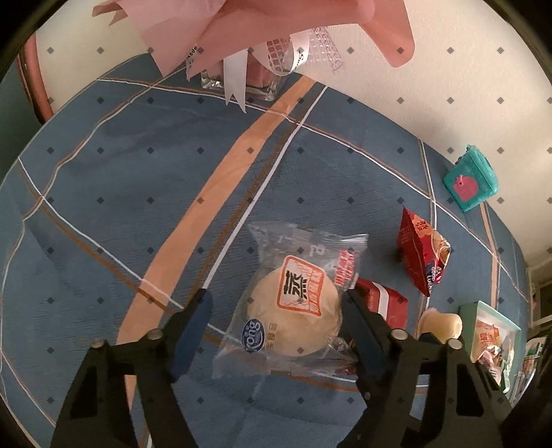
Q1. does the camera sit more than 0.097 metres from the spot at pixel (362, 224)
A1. Yes.

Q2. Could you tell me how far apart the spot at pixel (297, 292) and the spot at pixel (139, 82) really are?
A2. 0.378 metres.

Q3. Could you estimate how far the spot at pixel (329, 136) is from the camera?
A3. 0.221 metres.

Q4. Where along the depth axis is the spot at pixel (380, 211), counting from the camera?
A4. 0.192 metres.

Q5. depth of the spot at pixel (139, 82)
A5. 0.218 metres.

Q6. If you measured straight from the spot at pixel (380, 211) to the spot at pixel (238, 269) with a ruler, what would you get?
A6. 0.147 metres.

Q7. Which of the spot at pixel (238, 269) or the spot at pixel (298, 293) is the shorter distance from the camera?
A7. The spot at pixel (298, 293).

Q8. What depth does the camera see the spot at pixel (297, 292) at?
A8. 0.098 metres.

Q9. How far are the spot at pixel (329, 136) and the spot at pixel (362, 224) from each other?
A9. 0.112 metres.

